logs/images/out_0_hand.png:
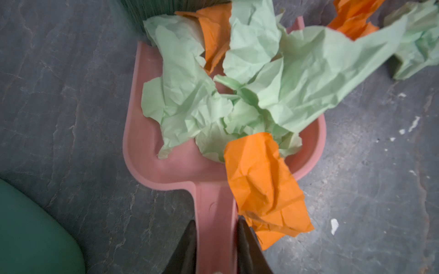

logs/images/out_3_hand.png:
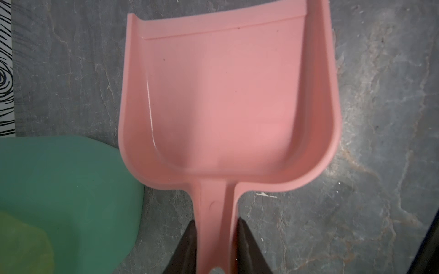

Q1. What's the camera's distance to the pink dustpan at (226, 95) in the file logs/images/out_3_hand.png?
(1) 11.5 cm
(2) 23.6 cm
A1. 1

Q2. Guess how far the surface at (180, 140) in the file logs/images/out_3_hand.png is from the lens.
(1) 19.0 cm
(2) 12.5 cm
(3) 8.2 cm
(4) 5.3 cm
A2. 2

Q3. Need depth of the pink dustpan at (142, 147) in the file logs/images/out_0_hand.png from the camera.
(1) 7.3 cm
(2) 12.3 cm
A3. 2

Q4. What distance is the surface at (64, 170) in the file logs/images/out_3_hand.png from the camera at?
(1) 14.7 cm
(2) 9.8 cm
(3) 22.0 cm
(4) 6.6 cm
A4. 1

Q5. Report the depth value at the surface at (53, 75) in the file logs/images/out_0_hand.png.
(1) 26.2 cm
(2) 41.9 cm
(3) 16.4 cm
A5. 3

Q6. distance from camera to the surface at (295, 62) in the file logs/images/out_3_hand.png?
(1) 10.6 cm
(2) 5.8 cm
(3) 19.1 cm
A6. 1

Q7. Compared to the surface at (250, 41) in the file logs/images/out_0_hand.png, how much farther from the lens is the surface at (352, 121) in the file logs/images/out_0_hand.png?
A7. 2.5 cm.

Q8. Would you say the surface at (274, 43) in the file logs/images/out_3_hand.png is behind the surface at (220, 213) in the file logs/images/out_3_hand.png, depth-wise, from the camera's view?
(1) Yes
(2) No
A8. 1

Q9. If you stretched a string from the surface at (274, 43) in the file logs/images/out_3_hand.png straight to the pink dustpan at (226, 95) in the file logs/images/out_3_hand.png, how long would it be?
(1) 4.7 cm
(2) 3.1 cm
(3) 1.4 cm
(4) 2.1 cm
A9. 1

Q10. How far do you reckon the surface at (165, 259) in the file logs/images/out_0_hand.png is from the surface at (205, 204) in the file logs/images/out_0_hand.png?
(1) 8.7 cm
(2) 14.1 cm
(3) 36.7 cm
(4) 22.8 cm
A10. 1

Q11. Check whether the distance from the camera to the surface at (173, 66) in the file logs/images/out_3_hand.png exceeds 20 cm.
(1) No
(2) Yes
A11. 1

